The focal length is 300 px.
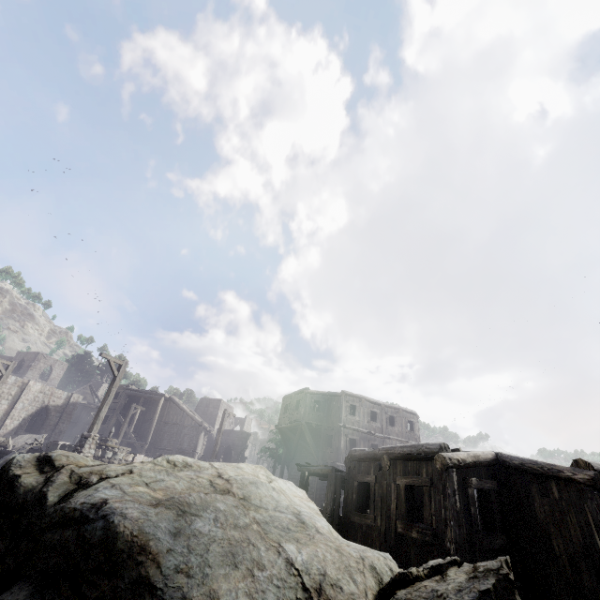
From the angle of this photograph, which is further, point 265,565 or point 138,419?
point 138,419

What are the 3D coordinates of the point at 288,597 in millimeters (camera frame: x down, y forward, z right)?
(3899, 3930, -154)

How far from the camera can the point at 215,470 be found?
19.6 ft

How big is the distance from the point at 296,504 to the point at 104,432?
1475 inches

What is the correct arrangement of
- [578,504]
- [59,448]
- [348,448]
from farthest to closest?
1. [348,448]
2. [59,448]
3. [578,504]

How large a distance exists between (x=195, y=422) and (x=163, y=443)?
13.4ft

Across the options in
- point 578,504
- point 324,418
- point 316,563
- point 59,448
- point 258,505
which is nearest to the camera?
point 316,563

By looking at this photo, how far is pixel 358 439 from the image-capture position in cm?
2483

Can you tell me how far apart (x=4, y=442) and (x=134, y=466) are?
691 inches

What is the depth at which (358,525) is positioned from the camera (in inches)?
400

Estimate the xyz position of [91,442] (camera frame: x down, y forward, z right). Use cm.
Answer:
(651, 1366, -950)

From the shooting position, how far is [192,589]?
3.33 meters

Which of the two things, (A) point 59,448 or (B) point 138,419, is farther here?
(B) point 138,419

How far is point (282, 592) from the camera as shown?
392 cm

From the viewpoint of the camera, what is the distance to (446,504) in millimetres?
7738

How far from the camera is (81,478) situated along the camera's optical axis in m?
4.16

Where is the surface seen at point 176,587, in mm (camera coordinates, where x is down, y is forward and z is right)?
(3102, 3238, -1331)

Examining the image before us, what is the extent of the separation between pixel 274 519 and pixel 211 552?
1.67 m

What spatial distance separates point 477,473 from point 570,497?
2.00 metres

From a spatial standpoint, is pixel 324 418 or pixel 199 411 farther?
pixel 199 411

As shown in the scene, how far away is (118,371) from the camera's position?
15359 millimetres

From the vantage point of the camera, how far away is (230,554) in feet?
12.9

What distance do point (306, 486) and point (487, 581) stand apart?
10884 millimetres
